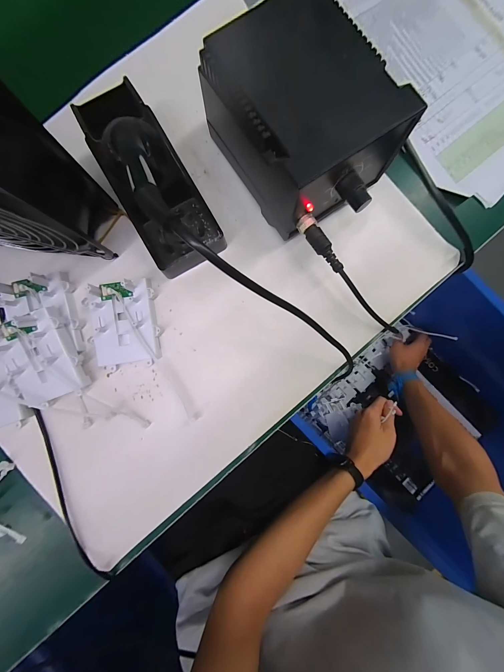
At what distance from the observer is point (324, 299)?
0.871 ft

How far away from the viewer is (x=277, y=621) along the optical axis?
30.6 cm

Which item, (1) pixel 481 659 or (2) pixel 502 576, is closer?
(1) pixel 481 659

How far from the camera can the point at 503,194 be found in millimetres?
269

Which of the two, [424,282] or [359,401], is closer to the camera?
[424,282]

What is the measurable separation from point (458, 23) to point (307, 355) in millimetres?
396

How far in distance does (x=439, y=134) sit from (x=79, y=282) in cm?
41.3

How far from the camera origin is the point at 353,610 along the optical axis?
0.272 meters

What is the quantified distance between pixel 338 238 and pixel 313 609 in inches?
17.09

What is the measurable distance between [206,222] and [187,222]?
1.9 cm

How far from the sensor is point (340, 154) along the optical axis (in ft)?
0.576

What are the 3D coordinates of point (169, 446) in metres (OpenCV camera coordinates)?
(-0.083, 0.112, 0.253)

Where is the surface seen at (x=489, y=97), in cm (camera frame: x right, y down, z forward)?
(25.5, -25.6, 26.9)

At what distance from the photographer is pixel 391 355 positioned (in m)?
0.616

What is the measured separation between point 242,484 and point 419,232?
414 millimetres

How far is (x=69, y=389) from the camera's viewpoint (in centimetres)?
23.8

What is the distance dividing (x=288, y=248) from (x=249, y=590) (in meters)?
0.377

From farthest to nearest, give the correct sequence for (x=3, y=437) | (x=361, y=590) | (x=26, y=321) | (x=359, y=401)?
(x=359, y=401) > (x=361, y=590) > (x=3, y=437) > (x=26, y=321)

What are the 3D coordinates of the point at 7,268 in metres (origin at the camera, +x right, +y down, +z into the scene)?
(-0.254, -0.070, 0.261)

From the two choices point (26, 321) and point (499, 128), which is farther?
point (499, 128)

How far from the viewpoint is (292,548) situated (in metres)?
0.315

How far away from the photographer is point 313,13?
186mm

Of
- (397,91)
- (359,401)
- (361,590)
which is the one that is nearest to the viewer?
(397,91)
